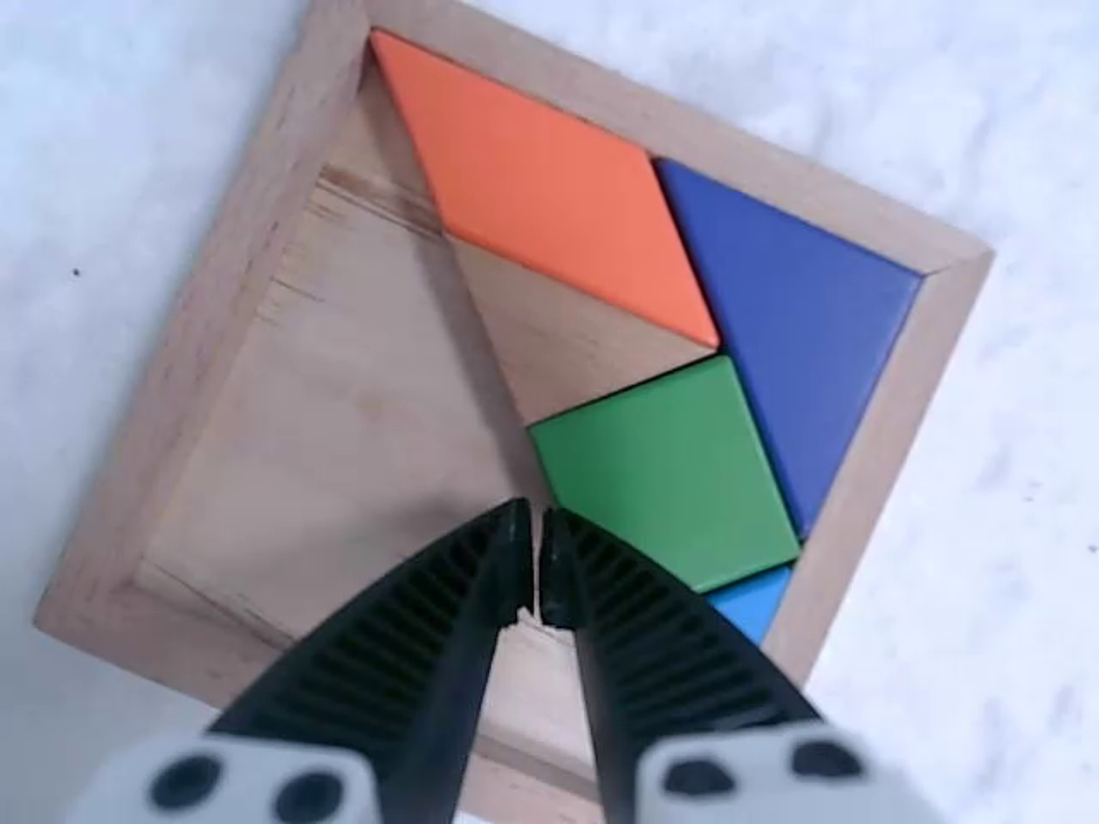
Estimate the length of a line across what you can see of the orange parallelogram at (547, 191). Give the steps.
Actual size: about 2.5 cm
Edges: (516, 262), (579, 119)
Size in pixels = sqrt((579 - 516)^2 + (262 - 119)^2) = 156 px
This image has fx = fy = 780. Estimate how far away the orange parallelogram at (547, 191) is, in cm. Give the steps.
Depth = focal length * actual size / size in pixels = 780 * 2.5 / 156 = 12.5 cm
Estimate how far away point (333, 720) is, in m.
0.083
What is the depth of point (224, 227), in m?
0.129
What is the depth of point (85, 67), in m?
0.133
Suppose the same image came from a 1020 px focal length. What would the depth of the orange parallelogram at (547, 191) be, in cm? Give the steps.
Depth = focal length * actual size / size in pixels = 1020 * 2.5 / 156 = 16.3 cm
